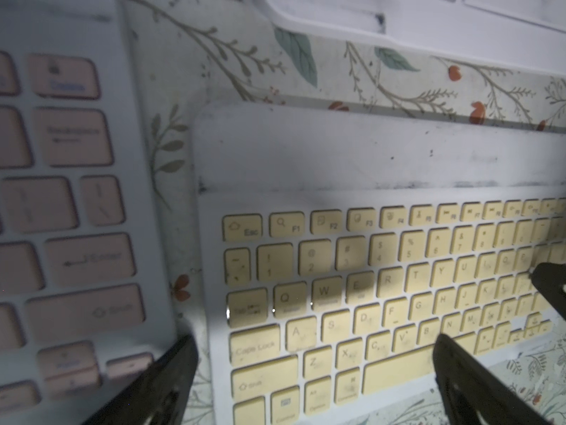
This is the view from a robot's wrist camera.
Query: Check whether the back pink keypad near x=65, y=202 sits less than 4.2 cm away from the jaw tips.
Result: Nope.
